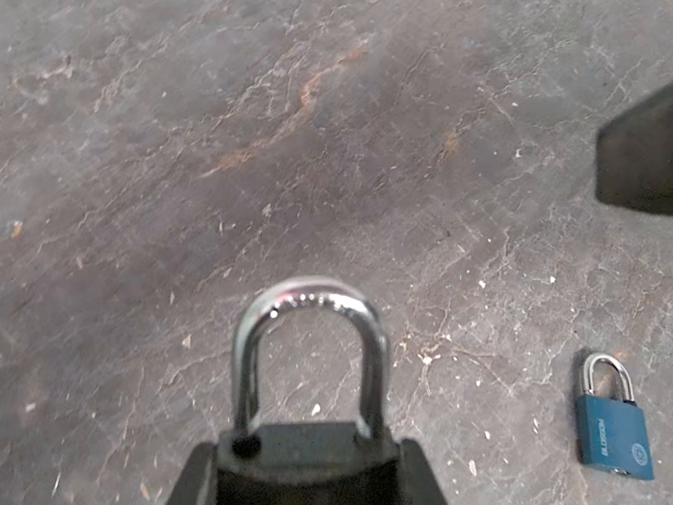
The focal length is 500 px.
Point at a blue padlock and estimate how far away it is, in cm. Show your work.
Location: (612, 421)
Edges: (578, 420), (643, 414)
Size in the image = sqrt((643 - 578)^2 + (420 - 414)^2) = 65 px
Real size ≈ 3.7 cm
Depth = focal length * real size / size in the image = 500 * 3.7 / 65 = 28.5 cm
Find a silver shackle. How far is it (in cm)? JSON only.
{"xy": [268, 306], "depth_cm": 8.2}
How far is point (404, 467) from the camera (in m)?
0.082
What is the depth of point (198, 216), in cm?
30.4
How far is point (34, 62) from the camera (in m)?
0.332
